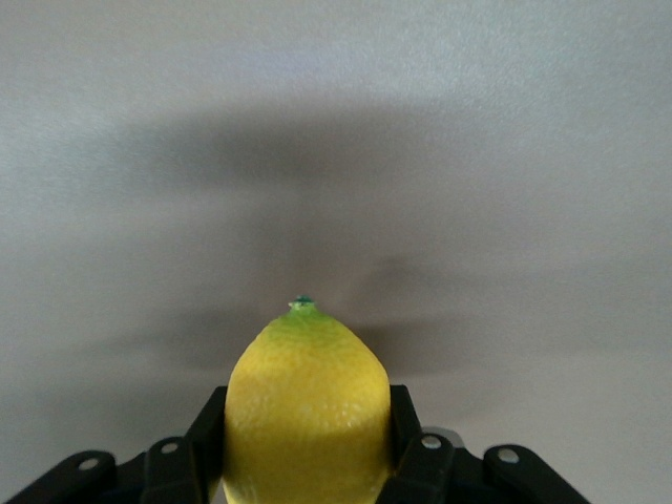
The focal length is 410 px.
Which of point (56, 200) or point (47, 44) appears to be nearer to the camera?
point (47, 44)

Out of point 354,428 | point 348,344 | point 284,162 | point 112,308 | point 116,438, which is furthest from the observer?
point 116,438

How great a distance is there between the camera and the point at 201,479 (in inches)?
4.51

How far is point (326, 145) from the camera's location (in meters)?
0.164

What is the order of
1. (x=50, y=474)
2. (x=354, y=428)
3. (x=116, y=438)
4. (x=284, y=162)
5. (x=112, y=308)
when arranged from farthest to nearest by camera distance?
(x=116, y=438), (x=112, y=308), (x=284, y=162), (x=354, y=428), (x=50, y=474)

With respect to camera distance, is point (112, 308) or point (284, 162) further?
point (112, 308)

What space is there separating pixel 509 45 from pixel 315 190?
3.57 inches

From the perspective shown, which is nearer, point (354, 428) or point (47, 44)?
point (354, 428)

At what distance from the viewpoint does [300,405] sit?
12.4 centimetres

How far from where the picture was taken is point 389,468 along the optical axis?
0.421 ft

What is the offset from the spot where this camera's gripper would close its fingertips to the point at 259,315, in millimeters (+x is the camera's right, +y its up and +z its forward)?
(-26, 31, 26)

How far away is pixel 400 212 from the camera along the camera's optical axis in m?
0.170

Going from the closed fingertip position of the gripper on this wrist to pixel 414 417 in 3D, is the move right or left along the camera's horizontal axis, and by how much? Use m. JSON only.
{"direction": "right", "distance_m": 0.035}

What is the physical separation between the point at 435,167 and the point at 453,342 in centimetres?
8.1

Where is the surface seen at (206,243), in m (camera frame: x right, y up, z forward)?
(-0.059, 0.005, 0.181)

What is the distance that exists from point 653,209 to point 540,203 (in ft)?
0.147

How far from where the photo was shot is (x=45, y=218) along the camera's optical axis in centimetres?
18.3

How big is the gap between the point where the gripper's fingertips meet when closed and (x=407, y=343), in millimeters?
53

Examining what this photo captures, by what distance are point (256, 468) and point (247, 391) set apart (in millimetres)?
23

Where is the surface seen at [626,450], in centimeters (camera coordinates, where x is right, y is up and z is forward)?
(14.2, -9.8, 19.9)

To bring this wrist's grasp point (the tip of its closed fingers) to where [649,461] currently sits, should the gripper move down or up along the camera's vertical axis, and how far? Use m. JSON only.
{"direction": "down", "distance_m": 0.043}

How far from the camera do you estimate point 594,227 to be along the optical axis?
16.6 centimetres

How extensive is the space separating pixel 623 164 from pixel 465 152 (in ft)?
0.201

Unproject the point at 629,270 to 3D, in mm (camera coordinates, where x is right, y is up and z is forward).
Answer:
(123, -7, 170)

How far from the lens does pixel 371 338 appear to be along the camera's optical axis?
189 mm

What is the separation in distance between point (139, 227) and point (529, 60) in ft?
0.569

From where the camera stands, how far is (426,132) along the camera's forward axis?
0.159 metres
